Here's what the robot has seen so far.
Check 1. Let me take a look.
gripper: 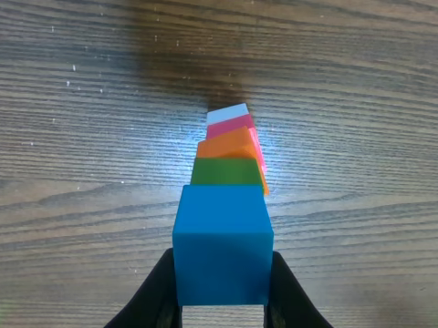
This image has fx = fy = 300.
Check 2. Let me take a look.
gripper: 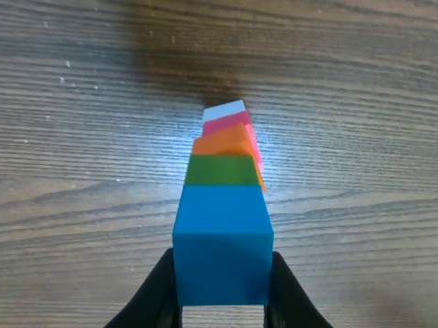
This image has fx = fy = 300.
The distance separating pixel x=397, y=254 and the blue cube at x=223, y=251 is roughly 22.7 cm.
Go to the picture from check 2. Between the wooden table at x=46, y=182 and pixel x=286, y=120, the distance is 17.1 cm.
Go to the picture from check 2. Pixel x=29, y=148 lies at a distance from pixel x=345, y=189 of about 22.1 cm.
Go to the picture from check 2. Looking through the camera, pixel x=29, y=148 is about 20.1 cm away.
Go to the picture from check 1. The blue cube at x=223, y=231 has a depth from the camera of 7.5 cm.
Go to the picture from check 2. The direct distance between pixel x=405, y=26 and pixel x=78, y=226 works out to 25.7 cm.
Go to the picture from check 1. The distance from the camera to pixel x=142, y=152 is 20.5 cm.
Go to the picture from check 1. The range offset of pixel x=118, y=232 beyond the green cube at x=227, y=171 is 12.3 cm.
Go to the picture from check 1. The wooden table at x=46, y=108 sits 19.2 cm from the camera.
